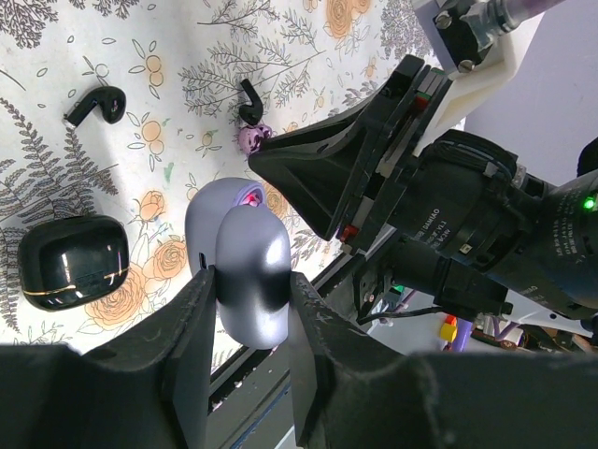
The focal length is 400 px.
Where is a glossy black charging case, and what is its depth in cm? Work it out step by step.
Position in the image: (74, 248)
Endpoints: (66, 219), (82, 304)
Apparent size = sqrt((82 - 66)^2 + (304 - 219)^2) = 86 px
True size: about 4.2 cm
Distance = focal length * true size / apparent size = 400 * 4.2 / 86 = 19.5 cm
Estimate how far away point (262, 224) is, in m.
0.135
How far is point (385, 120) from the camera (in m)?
0.179
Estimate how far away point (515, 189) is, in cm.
19.2
